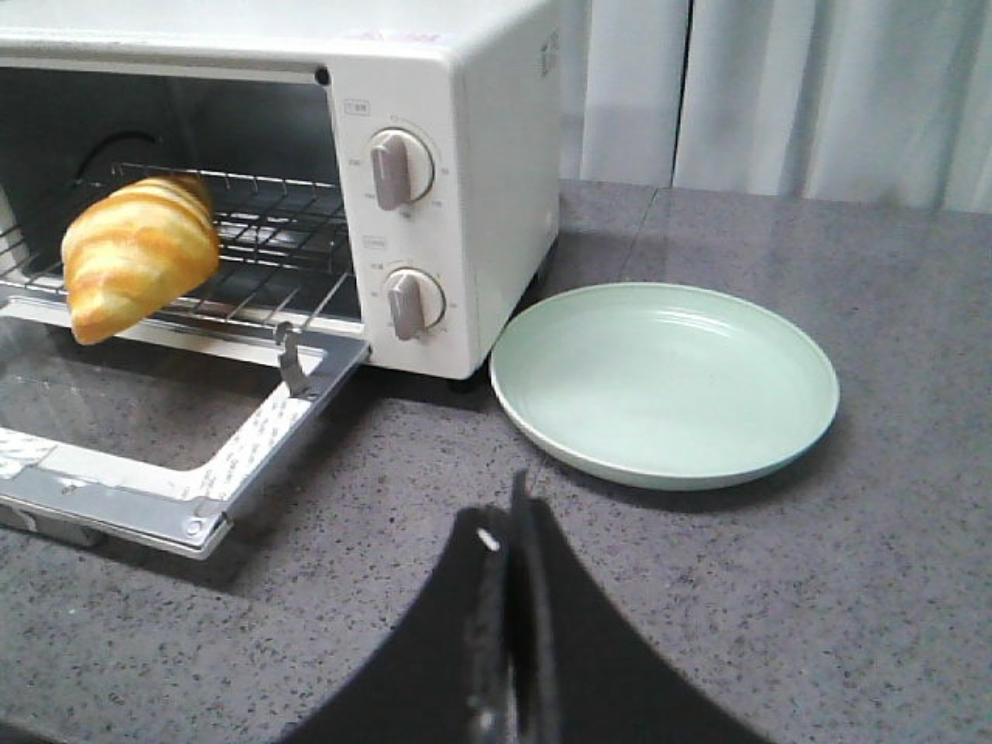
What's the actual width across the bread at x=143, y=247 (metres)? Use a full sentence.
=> The breadth of the bread at x=143, y=247 is about 0.098 metres.
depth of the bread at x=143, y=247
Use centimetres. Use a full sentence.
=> In this image, the depth of the bread at x=143, y=247 is roughly 40.6 centimetres.
